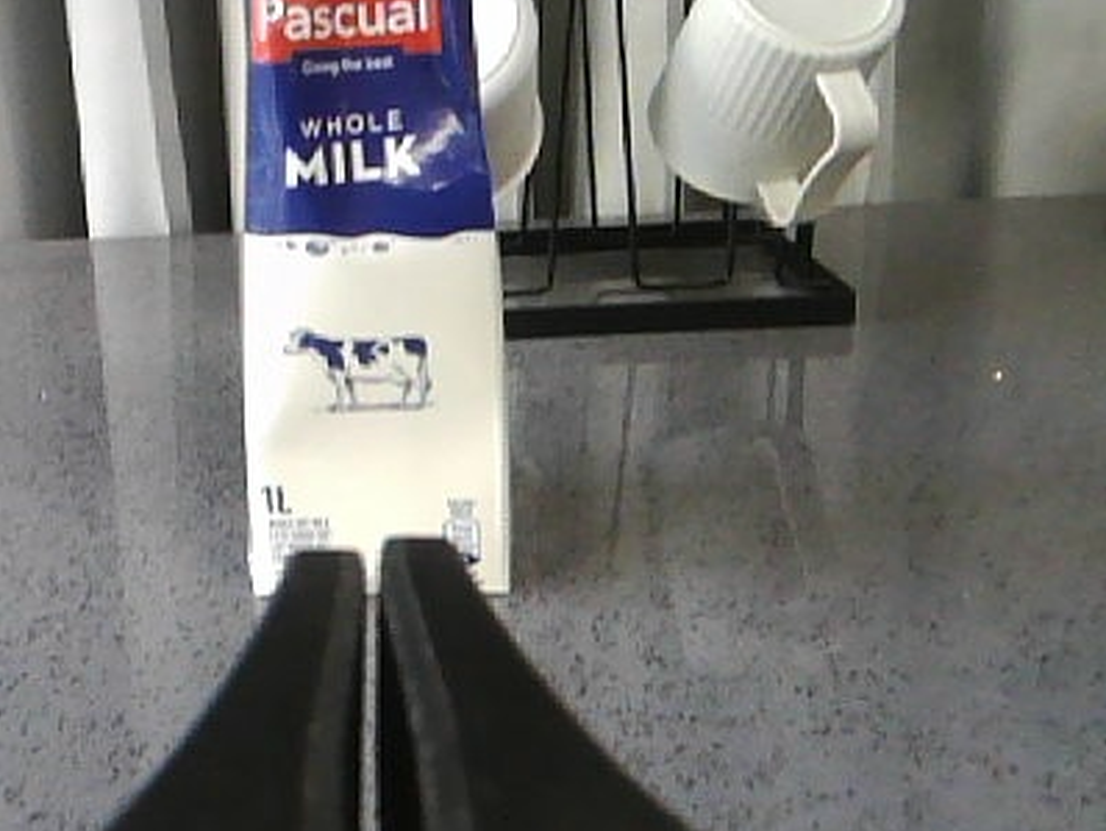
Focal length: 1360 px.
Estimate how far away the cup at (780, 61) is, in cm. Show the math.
Physical span ≈ 8.1 cm
Endpoints: (688, 20), (873, 102)
Span in pixels = √((873 − 688)² + (102 − 20)²) = 202 px
Distance from the camera = focal length × physical span / span in pixels = 1360 × 8.1 / 202 = 54.5 cm
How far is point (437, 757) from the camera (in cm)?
8.0
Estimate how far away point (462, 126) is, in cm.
35.2
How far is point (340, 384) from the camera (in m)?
0.362
